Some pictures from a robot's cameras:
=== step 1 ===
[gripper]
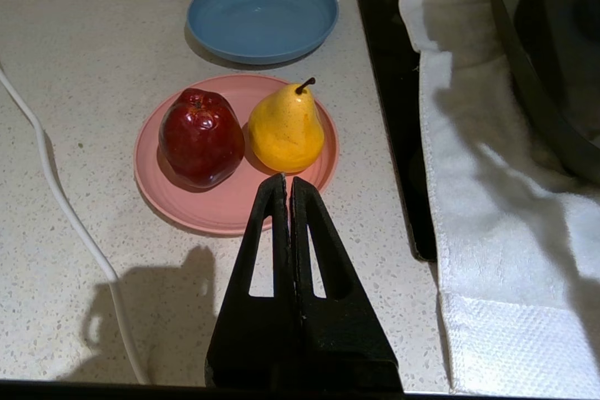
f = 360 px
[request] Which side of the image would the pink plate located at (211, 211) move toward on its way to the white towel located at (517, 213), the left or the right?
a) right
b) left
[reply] a)
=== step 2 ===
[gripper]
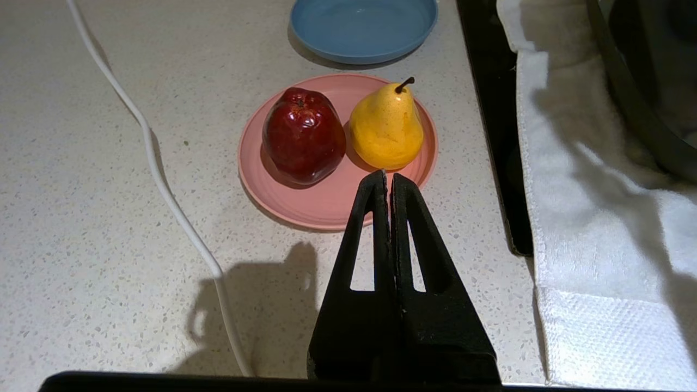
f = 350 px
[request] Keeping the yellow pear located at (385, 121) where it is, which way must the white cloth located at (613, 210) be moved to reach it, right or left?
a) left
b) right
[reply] a)
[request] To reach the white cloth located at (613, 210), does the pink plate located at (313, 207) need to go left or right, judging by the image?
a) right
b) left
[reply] a)
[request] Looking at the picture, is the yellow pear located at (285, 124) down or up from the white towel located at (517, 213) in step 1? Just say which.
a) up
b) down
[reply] a)
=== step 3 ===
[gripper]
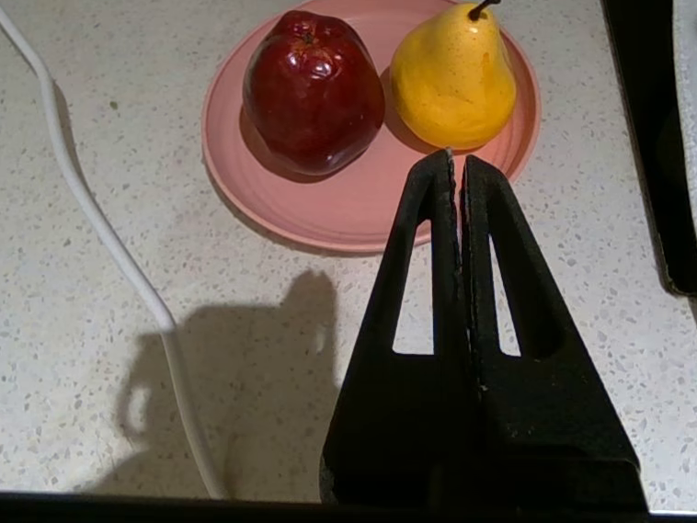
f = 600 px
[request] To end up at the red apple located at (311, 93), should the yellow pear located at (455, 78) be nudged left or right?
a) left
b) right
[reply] a)
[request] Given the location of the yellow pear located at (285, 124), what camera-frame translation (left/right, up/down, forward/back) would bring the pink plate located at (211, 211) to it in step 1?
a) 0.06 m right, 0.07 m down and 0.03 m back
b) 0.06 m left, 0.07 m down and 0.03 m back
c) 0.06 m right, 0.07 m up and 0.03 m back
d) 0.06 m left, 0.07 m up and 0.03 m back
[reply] c)
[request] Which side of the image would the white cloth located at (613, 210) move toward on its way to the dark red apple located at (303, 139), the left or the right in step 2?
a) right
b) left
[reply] b)
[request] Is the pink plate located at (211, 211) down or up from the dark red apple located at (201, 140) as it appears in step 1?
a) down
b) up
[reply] a)
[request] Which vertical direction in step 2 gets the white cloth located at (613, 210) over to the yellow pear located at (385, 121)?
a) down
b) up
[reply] b)
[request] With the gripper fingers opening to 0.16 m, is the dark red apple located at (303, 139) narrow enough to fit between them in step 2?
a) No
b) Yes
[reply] b)
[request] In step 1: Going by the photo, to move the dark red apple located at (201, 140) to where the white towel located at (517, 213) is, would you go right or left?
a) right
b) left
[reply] a)
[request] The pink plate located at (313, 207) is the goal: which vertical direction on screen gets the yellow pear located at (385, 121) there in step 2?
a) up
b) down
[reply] b)
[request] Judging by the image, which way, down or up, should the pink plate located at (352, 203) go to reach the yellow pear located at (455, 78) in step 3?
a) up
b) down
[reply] a)
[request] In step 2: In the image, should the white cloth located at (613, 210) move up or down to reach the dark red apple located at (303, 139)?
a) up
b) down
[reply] a)
